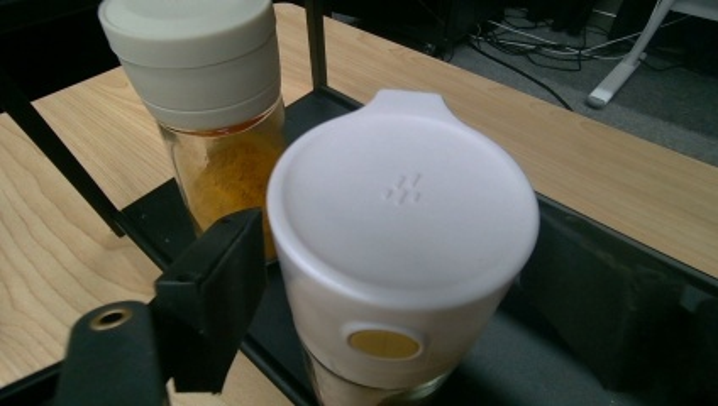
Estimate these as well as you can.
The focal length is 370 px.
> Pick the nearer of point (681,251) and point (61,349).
point (61,349)
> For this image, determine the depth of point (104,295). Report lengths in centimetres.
21.7
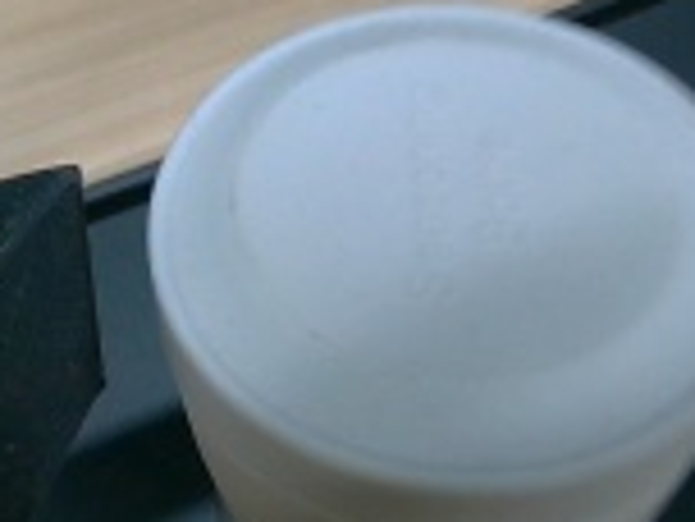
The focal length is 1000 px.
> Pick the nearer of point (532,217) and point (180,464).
point (532,217)
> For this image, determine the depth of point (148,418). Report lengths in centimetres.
23.3
